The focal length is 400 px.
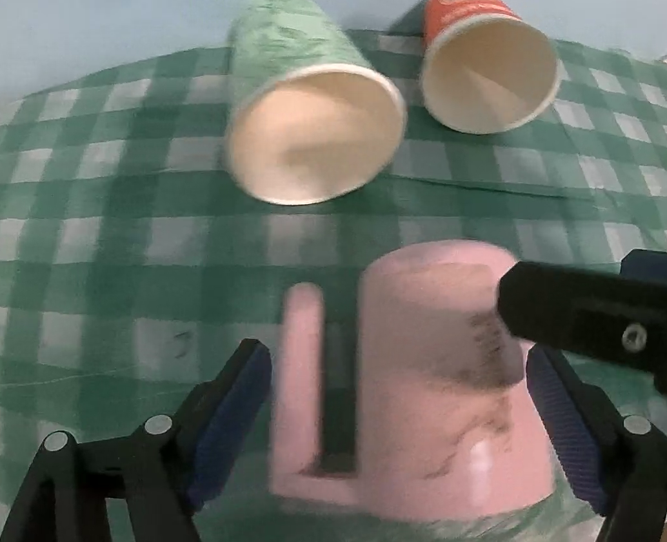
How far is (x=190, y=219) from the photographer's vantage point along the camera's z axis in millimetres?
208

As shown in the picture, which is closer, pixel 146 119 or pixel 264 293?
pixel 264 293

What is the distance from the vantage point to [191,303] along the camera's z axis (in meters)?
0.19

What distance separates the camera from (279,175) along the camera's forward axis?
0.669 feet

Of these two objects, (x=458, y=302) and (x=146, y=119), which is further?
(x=146, y=119)

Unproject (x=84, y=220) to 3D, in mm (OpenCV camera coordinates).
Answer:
(-154, -26, 206)

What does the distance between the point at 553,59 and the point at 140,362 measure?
27.7 centimetres

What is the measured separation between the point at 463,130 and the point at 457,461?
8.05 inches

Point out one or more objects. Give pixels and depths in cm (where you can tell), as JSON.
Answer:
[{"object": "green paper cup", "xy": [303, 106], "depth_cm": 21.2}, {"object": "pink mug", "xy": [438, 383], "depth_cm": 11.1}, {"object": "green checked tablecloth", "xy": [45, 215]}, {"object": "orange paper cup", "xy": [484, 60], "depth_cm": 23.6}]

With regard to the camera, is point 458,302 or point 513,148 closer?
point 458,302

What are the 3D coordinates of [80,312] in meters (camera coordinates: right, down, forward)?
(-0.140, 0.025, 0.185)

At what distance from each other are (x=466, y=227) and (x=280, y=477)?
0.525 feet

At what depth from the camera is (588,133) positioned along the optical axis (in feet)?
0.81

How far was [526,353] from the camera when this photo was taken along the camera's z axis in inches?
4.28

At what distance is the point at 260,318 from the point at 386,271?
79mm

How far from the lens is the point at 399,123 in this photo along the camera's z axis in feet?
0.58

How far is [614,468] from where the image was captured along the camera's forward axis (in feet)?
0.19

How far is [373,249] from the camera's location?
0.672 ft
